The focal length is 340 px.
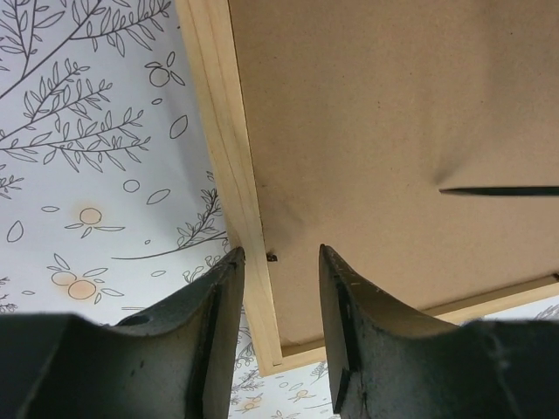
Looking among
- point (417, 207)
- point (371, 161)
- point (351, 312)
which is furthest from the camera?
point (417, 207)

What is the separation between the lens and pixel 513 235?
0.668ft

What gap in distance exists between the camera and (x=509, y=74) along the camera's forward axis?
0.14 metres

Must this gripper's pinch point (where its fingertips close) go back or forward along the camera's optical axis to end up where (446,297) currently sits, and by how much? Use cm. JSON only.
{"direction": "forward", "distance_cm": 7.4}

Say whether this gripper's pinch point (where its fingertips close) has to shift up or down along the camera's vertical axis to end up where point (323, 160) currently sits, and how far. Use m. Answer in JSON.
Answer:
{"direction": "up", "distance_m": 0.041}

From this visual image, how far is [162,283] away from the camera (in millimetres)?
169

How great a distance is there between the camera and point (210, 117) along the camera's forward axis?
0.12 meters

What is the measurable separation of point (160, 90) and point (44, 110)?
0.04m

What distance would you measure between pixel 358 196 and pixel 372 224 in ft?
0.07

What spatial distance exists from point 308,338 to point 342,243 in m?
0.07

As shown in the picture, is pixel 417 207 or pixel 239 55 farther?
pixel 417 207

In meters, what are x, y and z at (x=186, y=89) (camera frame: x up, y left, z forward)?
(0.044, 0.036, 0.123)

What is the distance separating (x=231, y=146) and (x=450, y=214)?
12.3 cm

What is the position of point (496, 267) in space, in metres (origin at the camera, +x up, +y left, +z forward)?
(-0.037, -0.136, 0.218)

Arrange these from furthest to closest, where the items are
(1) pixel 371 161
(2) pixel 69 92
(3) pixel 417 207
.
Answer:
(3) pixel 417 207 > (1) pixel 371 161 > (2) pixel 69 92

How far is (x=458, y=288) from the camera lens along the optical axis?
0.725ft

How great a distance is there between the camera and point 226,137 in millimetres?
125

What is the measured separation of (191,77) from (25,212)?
0.280 feet

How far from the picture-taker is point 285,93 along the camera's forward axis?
0.419ft

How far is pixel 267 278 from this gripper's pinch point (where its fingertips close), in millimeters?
22

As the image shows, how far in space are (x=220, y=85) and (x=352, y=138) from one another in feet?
0.19

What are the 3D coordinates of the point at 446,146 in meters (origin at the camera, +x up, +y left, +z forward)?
(0.030, -0.074, 0.157)

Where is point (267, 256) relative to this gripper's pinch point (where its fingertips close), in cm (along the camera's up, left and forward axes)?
(-0.3, 0.6, 1.7)

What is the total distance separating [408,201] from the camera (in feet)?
0.56

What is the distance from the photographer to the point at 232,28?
0.11 m

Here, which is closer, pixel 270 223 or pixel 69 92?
pixel 69 92

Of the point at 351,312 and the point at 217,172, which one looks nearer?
the point at 351,312
